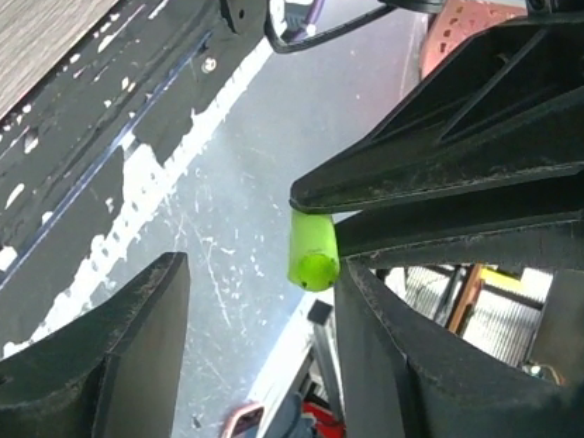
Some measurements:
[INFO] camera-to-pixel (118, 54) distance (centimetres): 32.4
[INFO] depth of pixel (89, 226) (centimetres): 34.4
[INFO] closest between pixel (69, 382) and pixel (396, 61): pixel (69, 382)
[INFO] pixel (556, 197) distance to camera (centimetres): 13.8
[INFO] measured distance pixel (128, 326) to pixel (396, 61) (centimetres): 70.5
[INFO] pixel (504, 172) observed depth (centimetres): 13.6
